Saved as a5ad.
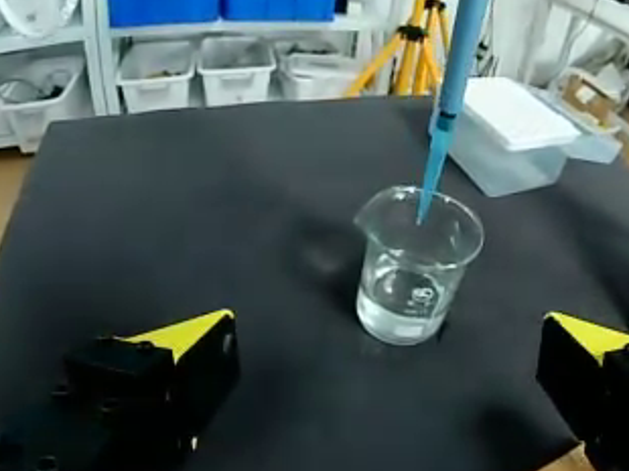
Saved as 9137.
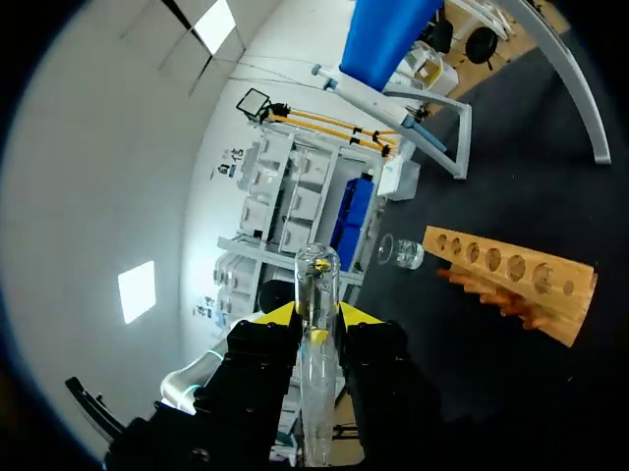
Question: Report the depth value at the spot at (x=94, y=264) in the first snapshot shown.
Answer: 29.1 centimeters

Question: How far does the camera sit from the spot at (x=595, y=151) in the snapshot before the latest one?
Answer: 38.8 centimeters

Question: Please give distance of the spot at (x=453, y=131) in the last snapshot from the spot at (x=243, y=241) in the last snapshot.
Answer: 200.8 centimeters

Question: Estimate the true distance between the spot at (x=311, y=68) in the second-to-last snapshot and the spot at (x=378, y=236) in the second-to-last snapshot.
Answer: 161.8 centimeters

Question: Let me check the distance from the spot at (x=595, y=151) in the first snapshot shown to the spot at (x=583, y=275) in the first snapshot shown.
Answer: 17.1 centimeters

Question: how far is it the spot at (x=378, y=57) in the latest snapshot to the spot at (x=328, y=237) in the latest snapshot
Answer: 226.7 centimeters

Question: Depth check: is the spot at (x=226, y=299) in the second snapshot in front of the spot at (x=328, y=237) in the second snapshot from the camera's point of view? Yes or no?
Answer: Yes

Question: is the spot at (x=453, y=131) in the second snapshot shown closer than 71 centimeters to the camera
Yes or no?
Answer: Yes

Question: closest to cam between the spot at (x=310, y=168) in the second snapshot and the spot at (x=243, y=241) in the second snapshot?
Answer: The spot at (x=310, y=168) in the second snapshot

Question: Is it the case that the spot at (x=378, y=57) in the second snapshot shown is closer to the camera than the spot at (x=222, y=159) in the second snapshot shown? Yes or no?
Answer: Yes

